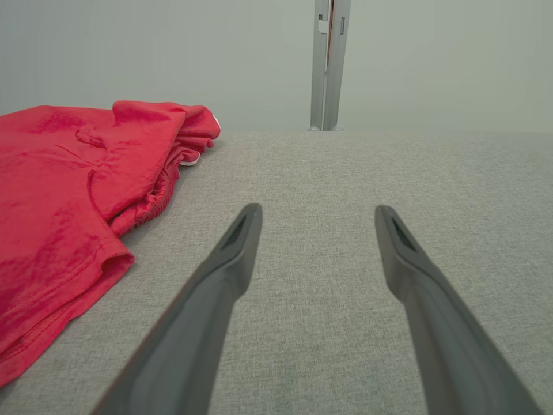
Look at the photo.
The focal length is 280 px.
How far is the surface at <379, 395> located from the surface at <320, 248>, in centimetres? 10.7 centimetres
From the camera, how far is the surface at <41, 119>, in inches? 13.2 inches
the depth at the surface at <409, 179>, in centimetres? 30.0 centimetres
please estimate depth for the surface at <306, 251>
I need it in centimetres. 22.8 centimetres
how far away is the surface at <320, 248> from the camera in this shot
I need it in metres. 0.229 metres
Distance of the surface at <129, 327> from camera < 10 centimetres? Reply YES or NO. NO
